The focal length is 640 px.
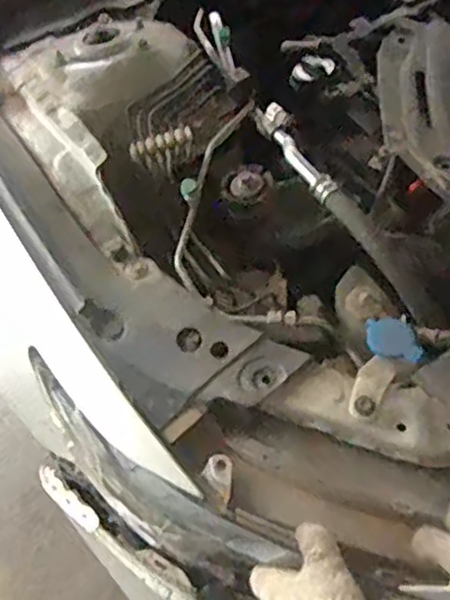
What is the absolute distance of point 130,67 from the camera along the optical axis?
83.5cm

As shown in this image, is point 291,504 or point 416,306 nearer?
point 291,504

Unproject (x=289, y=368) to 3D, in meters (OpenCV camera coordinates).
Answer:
(0.061, 0.064, 0.627)

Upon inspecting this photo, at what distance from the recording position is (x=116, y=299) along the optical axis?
26.34 inches

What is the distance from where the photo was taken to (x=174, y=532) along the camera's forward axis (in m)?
0.64

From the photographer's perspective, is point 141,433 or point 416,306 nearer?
point 141,433

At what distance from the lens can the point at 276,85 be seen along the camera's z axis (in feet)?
2.77

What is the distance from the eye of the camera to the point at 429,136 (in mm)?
744

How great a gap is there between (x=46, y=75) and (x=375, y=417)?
61.0cm

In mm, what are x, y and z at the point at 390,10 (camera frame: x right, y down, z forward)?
(230, -401, 884)

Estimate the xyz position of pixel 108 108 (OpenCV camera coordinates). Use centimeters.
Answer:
(-15.0, -24.6, 80.1)

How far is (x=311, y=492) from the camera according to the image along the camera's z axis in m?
0.59

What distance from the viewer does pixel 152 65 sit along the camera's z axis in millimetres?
836

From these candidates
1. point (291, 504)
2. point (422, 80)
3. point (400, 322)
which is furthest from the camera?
point (422, 80)

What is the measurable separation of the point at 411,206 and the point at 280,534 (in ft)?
1.29

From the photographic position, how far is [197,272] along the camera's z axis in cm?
72.5

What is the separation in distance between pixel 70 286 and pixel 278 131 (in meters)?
0.33

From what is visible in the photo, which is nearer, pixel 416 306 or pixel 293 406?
pixel 293 406

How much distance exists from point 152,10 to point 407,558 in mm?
765

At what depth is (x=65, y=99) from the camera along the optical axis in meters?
0.81

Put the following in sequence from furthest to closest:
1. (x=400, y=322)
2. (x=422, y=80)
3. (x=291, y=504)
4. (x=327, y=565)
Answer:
1. (x=422, y=80)
2. (x=400, y=322)
3. (x=291, y=504)
4. (x=327, y=565)

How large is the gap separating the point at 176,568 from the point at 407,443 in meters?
0.30

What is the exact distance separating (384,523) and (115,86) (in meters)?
0.60
